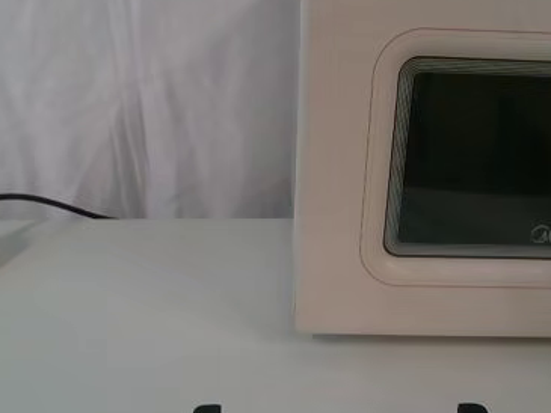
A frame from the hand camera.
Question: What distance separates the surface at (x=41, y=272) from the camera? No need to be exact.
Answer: about 20 inches

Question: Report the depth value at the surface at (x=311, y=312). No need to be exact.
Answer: about 15 inches

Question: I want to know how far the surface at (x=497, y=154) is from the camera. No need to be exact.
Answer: about 14 inches

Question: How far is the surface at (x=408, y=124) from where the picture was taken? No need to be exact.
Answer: about 14 inches

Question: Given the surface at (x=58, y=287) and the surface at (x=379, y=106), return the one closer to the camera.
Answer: the surface at (x=379, y=106)

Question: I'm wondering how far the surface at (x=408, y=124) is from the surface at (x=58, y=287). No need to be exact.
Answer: about 12 inches

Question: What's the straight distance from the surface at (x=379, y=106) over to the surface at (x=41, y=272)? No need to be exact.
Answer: about 13 inches

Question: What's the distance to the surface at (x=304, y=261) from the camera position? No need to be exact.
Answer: about 15 inches

